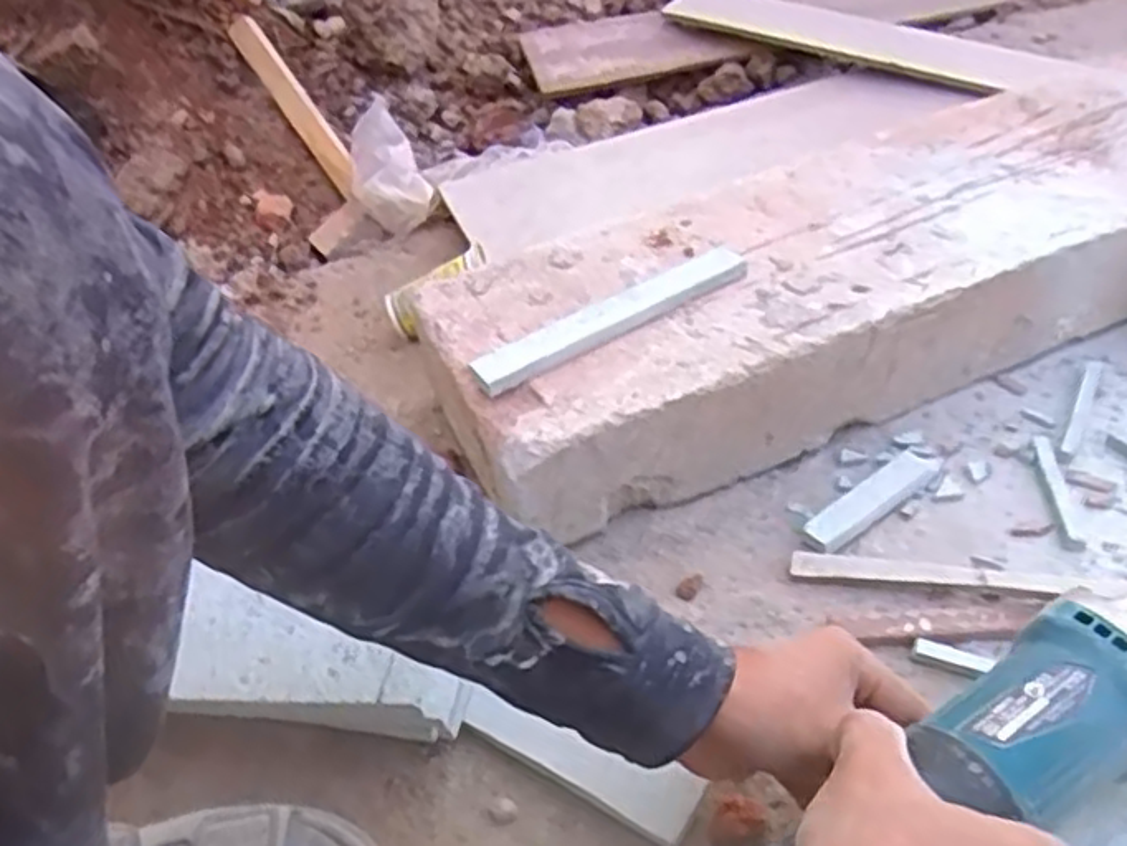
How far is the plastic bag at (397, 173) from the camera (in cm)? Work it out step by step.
Edge pixels: (357, 120), (420, 224)
Actual span ≈ 11.9 cm
Span in pixels = √((420 - 357)² + (224 - 120)²) = 122 px
Focal length ≈ 960 px
Depth = focal length · actual span / span in pixels = 960 · 11.9 / 122 = 93.6 cm
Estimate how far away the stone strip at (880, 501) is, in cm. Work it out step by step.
Edge pixels: (813, 546), (931, 458)
Actual span ≈ 9.4 cm
Span in pixels = √((931 - 813)² + (546 - 458)²) = 147 px
Depth = focal length · actual span / span in pixels = 960 · 9.4 / 147 = 61.4 cm
